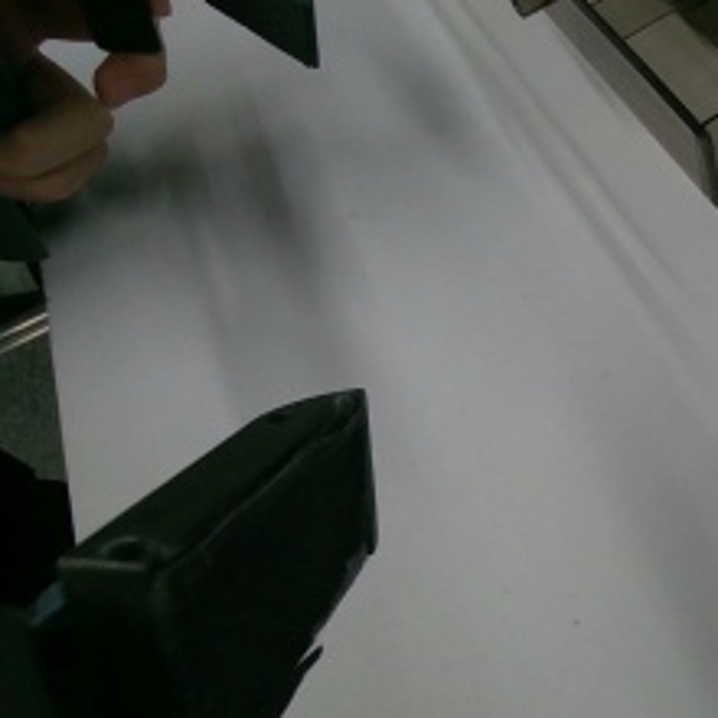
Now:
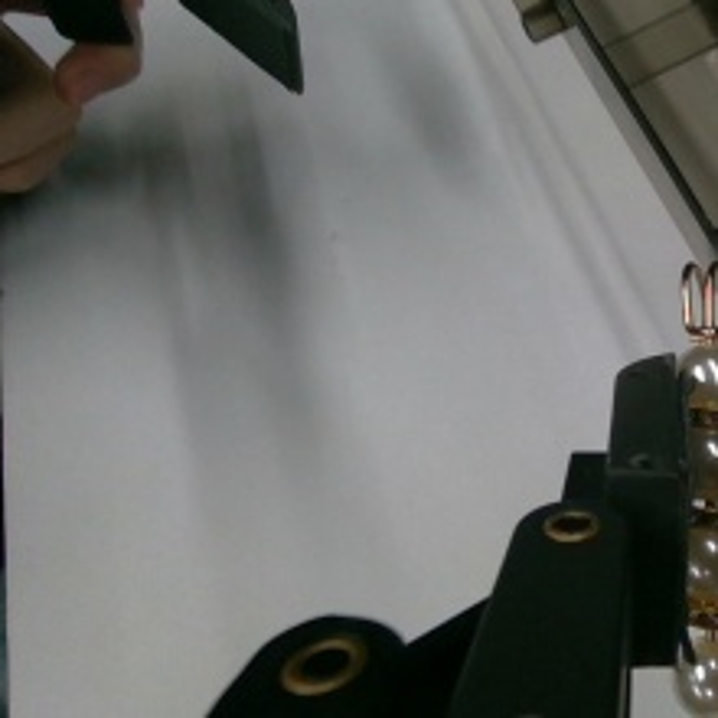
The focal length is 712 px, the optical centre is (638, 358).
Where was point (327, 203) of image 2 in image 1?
[342, 190]
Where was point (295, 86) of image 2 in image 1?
[311, 62]
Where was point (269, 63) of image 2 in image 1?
[286, 44]
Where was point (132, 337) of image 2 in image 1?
[171, 323]
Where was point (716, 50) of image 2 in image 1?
[678, 17]
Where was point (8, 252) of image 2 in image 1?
[48, 266]
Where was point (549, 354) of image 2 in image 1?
[559, 289]
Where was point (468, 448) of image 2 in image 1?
[493, 377]
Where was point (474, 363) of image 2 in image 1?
[491, 306]
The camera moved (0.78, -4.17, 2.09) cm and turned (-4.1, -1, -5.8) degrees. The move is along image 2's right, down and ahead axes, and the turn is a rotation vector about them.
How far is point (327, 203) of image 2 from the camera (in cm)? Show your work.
Same point in image 1: (342, 190)
Lens distortion: small
With the camera's turn undone = (342, 190) rotated by (4.1, 1, 5.8) degrees = (372, 108)
Shift in y = 108 - 203 = -95 px
Pixels from centre = 108 - 358 = -250 px
Depth = (focal length * move down - pixels from centre * move ahead) / shift = (712 * (-4.17) - (-250) * 2.09) / (-95) = (-2969.04 - (-522.5)) / (-95) = -2446.54 / (-95) = 25.8 cm
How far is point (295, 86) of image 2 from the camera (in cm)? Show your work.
Same point in image 1: (311, 62)
Lens distortion: small
With the camera's turn undone = (311, 62) rotated by (4.1, 1, 5.8) degrees = (350, -29)
Shift in y = -29 - 86 = -115 px
Pixels from centre = -29 - 358 = -387 px
Depth = (focal length * move down - pixels from centre * move ahead) / shift = (712 * (-4.17) - (-387) * 2.09) / (-115) = (-2969.04 - (-808.83)) / (-115) = -2160.21 / (-115) = 18.8 cm
